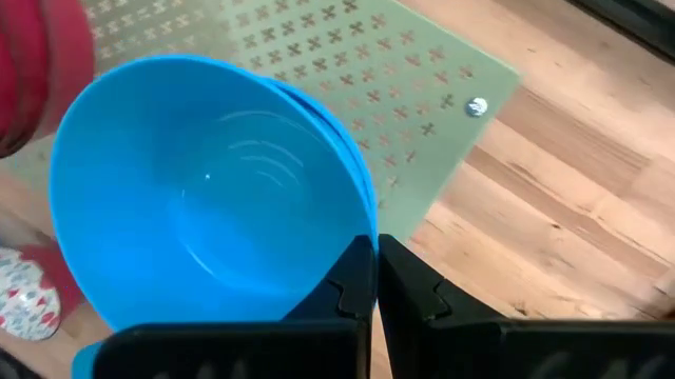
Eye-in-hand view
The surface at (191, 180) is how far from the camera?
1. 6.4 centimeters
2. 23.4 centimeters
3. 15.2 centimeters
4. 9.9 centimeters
3
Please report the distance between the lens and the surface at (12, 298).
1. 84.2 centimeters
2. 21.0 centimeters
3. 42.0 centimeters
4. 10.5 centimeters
3
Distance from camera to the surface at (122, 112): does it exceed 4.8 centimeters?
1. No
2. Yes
2
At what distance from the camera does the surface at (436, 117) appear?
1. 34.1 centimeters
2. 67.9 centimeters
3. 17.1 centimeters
3
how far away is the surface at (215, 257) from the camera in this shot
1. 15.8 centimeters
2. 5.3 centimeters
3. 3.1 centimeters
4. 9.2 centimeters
1
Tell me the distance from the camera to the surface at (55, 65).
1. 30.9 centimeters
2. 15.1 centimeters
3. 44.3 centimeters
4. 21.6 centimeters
2
